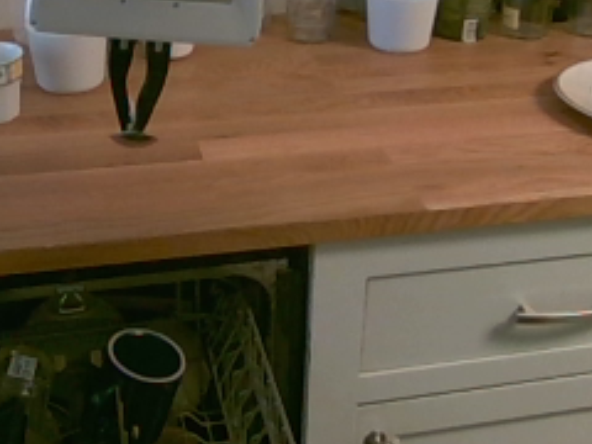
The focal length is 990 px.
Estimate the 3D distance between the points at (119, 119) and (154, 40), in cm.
8.1
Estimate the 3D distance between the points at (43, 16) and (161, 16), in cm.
9.8
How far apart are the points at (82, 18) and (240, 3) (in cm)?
13.4
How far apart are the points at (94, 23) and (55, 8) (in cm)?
3.5
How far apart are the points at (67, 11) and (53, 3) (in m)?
0.01
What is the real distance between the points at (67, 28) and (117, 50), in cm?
4.8
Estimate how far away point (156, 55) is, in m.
0.86
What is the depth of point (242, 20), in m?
0.85
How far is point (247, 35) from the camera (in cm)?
85.4
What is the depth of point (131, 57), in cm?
85.5
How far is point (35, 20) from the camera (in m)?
0.82
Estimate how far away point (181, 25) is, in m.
0.84
